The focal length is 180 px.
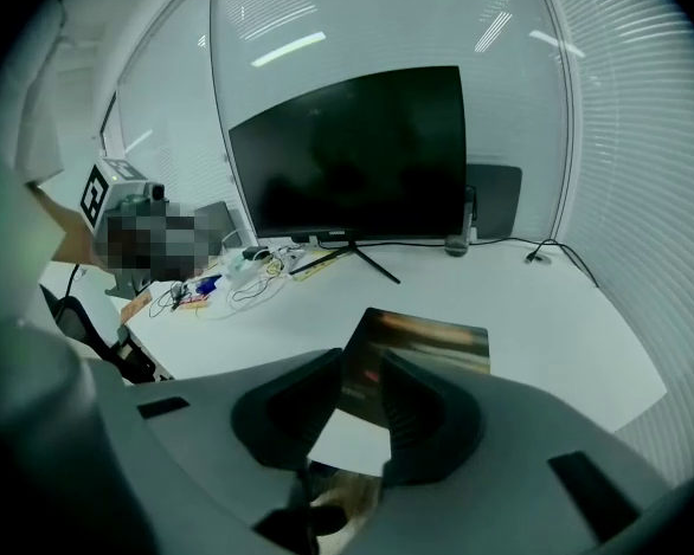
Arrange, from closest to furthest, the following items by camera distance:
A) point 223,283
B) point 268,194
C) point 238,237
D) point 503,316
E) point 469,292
point 503,316 → point 469,292 → point 268,194 → point 223,283 → point 238,237

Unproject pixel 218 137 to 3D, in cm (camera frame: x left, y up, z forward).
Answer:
(52.3, 54.2, 51.4)

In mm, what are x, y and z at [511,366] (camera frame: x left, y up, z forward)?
(-251, -144, 200)

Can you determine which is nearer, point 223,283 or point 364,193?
point 364,193

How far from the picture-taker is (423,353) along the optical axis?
0.264m

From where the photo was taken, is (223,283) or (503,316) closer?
(503,316)

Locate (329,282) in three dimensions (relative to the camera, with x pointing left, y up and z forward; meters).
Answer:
(0.046, -0.013, 0.473)

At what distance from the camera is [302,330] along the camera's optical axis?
35.6cm

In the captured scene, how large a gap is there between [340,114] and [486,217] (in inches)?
19.06

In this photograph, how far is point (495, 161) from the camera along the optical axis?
0.359 m

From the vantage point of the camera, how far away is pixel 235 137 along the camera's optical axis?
0.384 metres

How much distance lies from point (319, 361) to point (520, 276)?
51.8 cm

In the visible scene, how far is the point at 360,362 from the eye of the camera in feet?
0.909

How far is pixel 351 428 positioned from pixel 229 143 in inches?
36.19

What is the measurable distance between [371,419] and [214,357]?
33.8 cm

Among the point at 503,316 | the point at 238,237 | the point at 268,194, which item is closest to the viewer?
the point at 503,316

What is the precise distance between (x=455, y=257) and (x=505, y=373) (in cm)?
34.3

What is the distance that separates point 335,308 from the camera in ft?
1.289

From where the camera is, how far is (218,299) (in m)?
0.483

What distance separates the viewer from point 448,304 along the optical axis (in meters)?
0.334

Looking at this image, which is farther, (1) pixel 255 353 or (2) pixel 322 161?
(2) pixel 322 161

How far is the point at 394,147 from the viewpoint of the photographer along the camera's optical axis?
297mm

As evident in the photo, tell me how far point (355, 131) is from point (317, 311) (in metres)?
0.392
